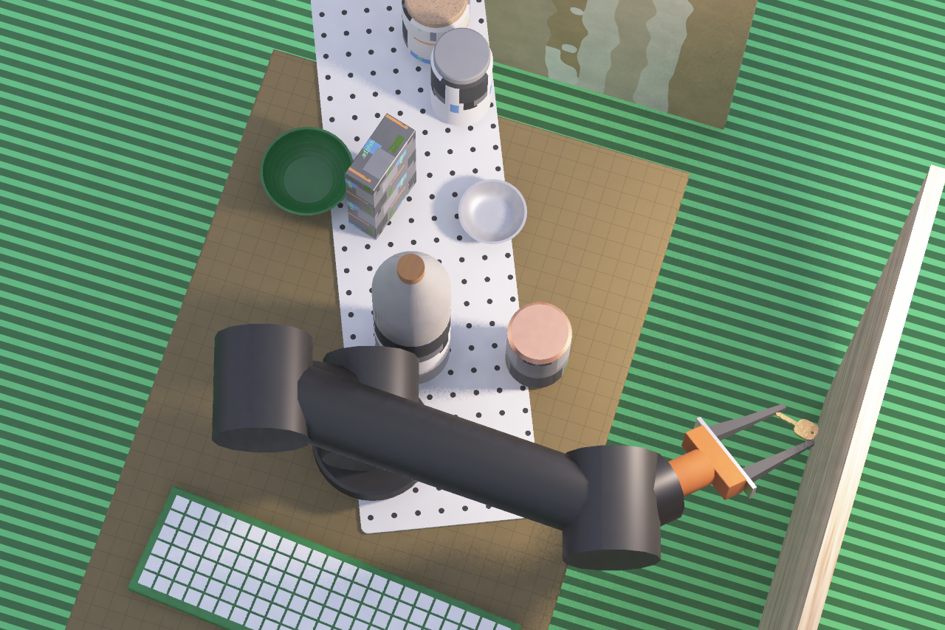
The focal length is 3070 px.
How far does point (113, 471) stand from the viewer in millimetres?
4333

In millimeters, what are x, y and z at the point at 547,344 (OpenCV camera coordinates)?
(85, 33, 3493)

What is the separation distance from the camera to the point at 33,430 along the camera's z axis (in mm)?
4349

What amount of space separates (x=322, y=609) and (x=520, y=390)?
13.71 inches

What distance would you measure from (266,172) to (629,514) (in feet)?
2.129

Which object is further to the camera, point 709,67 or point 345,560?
point 709,67

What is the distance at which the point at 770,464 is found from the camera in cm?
344.0

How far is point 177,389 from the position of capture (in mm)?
3589

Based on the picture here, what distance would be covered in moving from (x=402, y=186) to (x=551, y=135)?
206mm

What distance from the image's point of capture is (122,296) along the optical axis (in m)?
4.409

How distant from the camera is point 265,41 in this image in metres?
4.527

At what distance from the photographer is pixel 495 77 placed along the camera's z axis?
4515 mm

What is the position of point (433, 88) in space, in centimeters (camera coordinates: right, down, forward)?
(-4.7, -26.7, 362.4)

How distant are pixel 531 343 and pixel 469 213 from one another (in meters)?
0.228

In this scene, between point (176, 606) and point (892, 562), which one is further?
point (892, 562)

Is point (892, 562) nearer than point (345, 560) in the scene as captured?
No

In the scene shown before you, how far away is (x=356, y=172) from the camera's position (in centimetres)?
348.0
